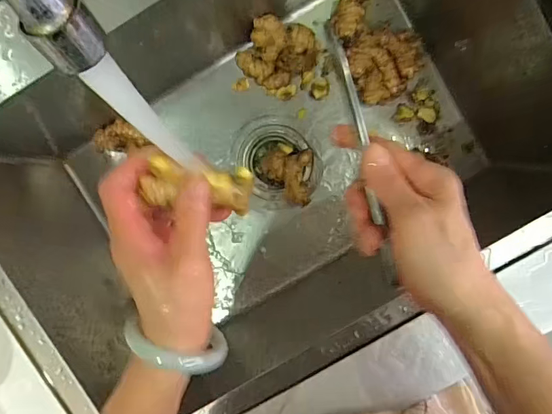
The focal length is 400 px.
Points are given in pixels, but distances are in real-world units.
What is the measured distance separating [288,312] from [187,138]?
30.0cm

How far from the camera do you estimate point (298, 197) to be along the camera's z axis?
56.7 cm

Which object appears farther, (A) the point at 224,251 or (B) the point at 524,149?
(A) the point at 224,251

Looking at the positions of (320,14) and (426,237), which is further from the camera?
(320,14)

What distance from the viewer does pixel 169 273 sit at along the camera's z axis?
23.7 cm

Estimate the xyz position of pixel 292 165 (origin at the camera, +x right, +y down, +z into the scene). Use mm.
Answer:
(24, -60, 570)

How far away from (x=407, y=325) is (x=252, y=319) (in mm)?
275

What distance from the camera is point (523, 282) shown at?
0.40 metres

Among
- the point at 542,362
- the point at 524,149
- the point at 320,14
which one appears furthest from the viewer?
the point at 320,14

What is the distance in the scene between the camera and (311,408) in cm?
39.2

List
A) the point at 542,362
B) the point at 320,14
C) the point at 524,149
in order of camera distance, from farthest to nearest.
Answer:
1. the point at 320,14
2. the point at 524,149
3. the point at 542,362

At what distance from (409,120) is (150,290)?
45.1 centimetres

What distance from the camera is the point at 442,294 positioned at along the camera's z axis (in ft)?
0.76

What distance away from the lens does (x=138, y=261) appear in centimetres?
24.6

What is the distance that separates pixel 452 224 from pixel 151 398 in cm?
22.3

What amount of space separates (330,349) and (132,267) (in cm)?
22.2

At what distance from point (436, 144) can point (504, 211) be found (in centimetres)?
13.0

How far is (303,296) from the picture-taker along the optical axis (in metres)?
0.59

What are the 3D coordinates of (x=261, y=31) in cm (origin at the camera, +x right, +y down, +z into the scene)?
(-1.9, -22.6, 51.0)

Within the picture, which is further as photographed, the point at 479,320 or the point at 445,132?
the point at 445,132

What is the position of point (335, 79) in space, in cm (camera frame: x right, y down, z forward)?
(8.5, -18.4, 56.7)

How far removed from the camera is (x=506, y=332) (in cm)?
22.3

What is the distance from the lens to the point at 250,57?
1.784 feet
